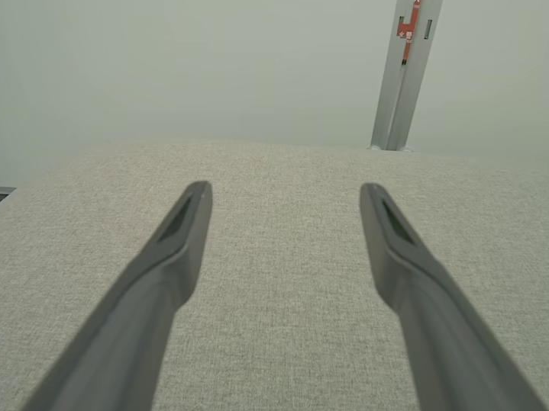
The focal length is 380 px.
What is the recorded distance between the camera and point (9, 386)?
0.211 meters

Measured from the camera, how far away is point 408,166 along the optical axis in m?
0.435

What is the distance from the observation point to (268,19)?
0.667m

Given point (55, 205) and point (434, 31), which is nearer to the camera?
point (55, 205)

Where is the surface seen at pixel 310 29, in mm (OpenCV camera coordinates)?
(70, -334, 672)

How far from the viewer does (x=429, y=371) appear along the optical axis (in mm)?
66

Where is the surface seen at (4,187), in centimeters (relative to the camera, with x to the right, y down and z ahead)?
(-67.3, -4.4, 91.3)

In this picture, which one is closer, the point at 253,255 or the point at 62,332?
the point at 62,332

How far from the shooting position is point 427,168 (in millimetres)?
430

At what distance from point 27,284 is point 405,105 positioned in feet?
2.331

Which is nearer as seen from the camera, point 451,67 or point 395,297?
point 395,297

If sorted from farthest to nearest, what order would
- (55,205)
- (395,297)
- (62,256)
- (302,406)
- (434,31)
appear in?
(434,31) → (55,205) → (62,256) → (302,406) → (395,297)

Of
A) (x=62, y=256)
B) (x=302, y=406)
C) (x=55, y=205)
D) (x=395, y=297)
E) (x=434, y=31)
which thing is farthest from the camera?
(x=434, y=31)

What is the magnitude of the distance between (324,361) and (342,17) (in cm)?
62.5

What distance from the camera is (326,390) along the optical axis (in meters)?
0.214

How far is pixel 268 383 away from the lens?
21.6 cm

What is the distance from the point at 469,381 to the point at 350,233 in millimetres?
264

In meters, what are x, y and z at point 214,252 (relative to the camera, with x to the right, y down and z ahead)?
(-0.046, 0.036, 0.297)

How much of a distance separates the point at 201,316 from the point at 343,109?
0.610 meters

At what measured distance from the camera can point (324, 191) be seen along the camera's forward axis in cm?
37.6

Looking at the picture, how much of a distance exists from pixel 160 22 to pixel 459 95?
0.608m

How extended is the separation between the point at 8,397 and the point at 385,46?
2.381 ft

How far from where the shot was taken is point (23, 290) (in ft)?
0.877
